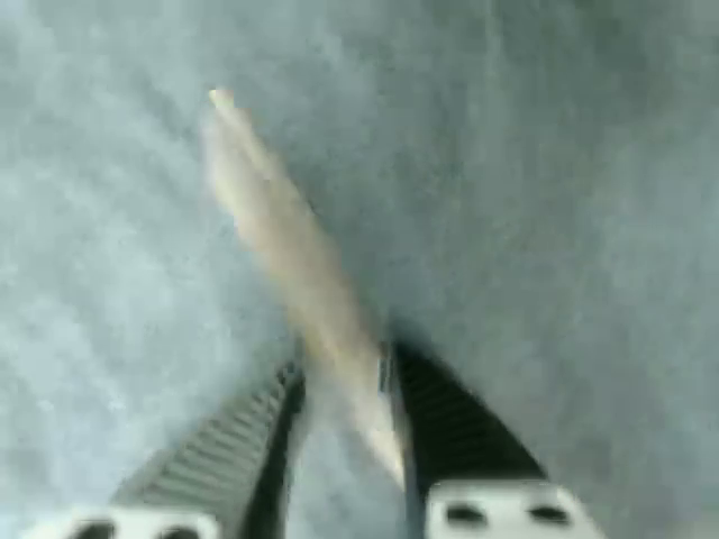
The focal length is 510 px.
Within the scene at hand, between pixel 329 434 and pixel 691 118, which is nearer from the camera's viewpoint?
pixel 691 118

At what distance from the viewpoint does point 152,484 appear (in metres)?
0.081

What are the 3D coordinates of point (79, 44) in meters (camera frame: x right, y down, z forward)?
(-0.054, -0.044, 0.098)

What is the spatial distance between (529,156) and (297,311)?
62 millimetres

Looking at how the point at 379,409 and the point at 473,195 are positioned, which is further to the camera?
the point at 379,409

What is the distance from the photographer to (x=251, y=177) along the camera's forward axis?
108 millimetres

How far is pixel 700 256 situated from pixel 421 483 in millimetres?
83

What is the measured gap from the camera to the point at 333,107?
0.335 feet

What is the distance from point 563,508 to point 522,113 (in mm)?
72

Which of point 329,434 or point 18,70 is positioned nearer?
point 18,70

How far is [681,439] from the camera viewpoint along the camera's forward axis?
134 millimetres

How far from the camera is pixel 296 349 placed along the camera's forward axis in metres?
0.124

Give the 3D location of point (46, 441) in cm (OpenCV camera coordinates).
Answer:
(-8.2, 4.5, 13.5)

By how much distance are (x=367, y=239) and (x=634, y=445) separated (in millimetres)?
91

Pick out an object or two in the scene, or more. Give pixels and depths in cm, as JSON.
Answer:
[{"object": "chopstick", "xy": [280, 247], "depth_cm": 11.4}]

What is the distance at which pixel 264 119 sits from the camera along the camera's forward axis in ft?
0.338

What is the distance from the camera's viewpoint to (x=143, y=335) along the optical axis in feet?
0.401

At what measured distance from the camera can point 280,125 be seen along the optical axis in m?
0.103
